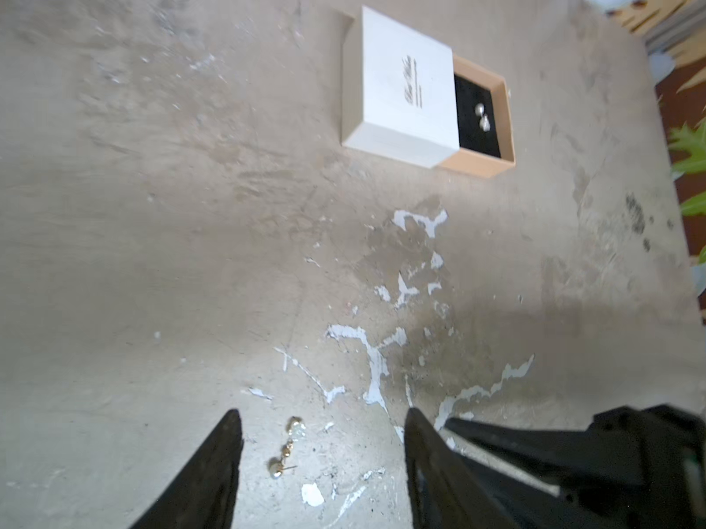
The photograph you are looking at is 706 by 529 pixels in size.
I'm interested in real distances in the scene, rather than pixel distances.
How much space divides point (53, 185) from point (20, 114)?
4.0cm

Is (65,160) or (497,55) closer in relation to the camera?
(65,160)

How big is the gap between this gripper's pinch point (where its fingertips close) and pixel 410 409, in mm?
27

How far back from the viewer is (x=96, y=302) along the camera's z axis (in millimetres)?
150

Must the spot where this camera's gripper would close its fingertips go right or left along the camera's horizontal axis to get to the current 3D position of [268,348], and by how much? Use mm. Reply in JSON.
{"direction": "left", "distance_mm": 47}

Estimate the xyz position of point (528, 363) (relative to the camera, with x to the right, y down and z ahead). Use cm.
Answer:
(17.0, 9.0, 30.9)

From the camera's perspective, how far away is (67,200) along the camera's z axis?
150 mm

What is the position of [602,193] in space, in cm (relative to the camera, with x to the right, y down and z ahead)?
(33.3, -9.0, 43.0)

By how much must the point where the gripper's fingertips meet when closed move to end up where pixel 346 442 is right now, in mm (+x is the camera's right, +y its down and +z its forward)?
(3, 67, 112)

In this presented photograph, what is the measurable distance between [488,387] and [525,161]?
239 mm

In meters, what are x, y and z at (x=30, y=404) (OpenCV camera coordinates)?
(-0.159, 0.064, 0.133)

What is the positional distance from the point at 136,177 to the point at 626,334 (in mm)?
541

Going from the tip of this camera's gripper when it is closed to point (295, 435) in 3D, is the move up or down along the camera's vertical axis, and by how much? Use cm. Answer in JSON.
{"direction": "down", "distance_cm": 5.4}

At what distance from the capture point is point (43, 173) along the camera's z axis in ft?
0.48

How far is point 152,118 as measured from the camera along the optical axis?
0.17 m

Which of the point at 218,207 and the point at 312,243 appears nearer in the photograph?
the point at 218,207

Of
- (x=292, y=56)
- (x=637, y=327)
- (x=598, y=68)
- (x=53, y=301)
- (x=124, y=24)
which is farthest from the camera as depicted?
(x=598, y=68)

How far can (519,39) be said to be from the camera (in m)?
0.39

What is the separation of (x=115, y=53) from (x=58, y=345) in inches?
6.52

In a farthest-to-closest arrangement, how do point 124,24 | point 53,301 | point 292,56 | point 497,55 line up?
point 497,55 > point 292,56 > point 124,24 > point 53,301

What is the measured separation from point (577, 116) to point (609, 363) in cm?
30.3

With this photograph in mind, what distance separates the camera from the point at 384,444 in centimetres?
22.2

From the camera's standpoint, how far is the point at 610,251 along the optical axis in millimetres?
416

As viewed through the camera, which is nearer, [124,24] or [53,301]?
[53,301]

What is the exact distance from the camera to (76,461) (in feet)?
0.45

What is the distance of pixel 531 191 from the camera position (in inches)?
13.92

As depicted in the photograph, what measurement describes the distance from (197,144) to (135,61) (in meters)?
0.06
